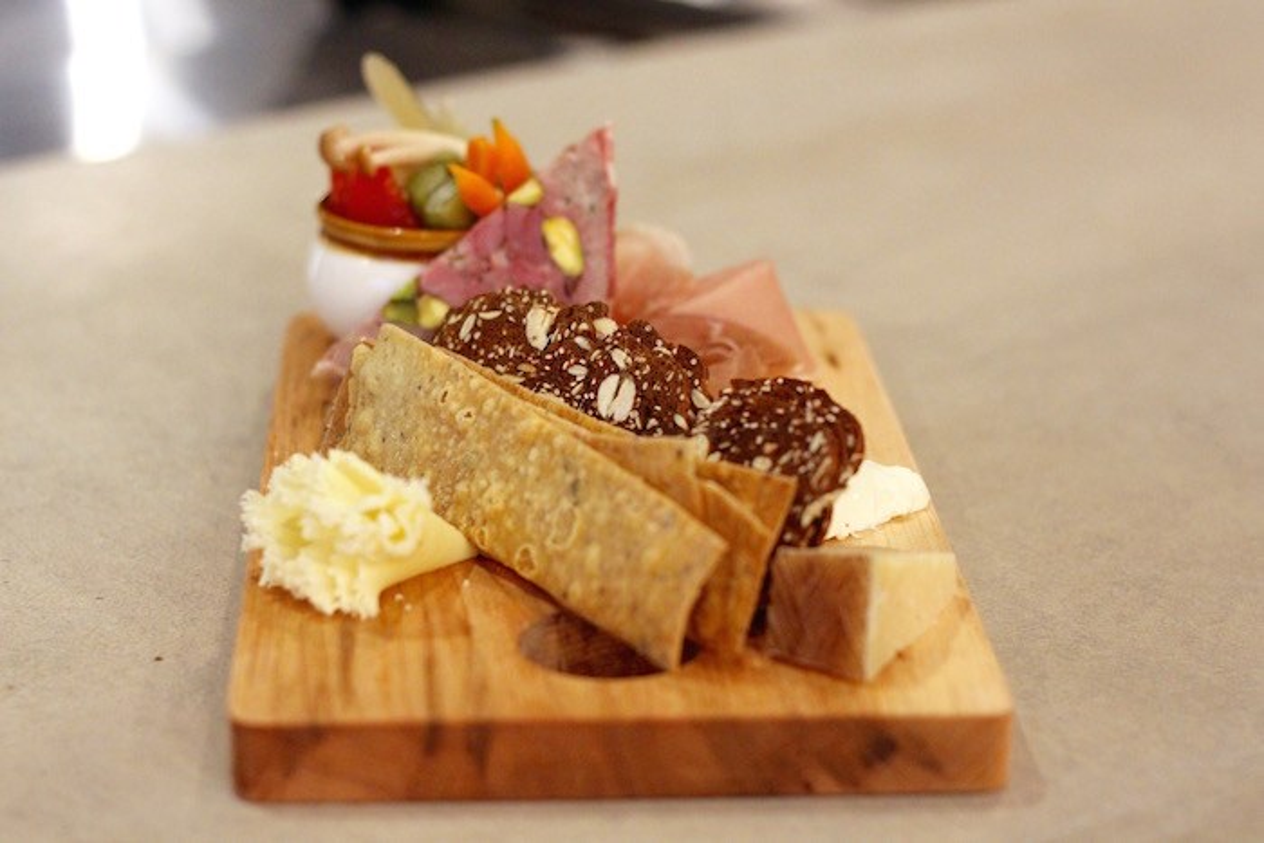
Next: the long flatbread cracker @ column 531, row 491 or the prosciutto slice @ column 710, row 309, which is closer to the camera?
=> The long flatbread cracker
Could you tell me how far apart the long flatbread cracker @ column 531, row 491 and the cheese wedge @ column 855, row 605 really are in centimeters?
=> 8.9 centimeters
depth from camera for the cheese wedge @ column 855, row 605
Measure in centimeters.
=> 61.4 centimeters
